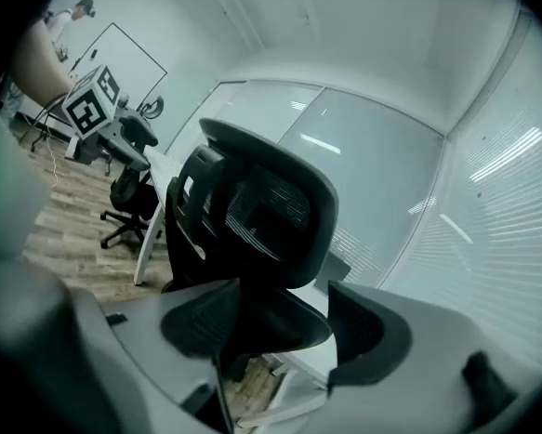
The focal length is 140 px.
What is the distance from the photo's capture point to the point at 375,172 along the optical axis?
2.700 feet

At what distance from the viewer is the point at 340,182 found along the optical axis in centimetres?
91.3

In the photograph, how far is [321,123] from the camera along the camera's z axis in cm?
105.7

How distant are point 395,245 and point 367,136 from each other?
2.826ft

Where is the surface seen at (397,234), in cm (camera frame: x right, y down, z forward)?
(80.9, 12.2, 70.4)

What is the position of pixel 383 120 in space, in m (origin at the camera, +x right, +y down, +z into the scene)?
(0.951, -0.830, 0.835)

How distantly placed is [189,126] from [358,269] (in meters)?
3.070

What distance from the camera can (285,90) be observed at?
1.305 meters

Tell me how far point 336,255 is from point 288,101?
1575 millimetres

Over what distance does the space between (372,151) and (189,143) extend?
7.897 ft

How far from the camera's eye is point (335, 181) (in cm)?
93.0

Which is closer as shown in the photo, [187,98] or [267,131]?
[267,131]

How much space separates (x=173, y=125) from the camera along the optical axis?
206.6cm

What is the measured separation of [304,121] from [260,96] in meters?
0.842

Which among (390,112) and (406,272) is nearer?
(406,272)

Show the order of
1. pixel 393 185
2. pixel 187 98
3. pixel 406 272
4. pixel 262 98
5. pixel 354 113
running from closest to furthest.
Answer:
pixel 406 272, pixel 393 185, pixel 354 113, pixel 262 98, pixel 187 98

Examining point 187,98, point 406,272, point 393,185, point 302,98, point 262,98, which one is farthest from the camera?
point 187,98

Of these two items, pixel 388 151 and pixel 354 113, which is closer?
pixel 388 151

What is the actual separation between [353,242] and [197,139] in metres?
2.302

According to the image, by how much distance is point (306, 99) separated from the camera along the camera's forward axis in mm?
1170

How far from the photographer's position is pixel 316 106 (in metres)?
1.108

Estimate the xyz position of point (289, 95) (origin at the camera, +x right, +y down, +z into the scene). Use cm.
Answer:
(18.8, -137.4, 126.7)

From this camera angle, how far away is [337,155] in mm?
956
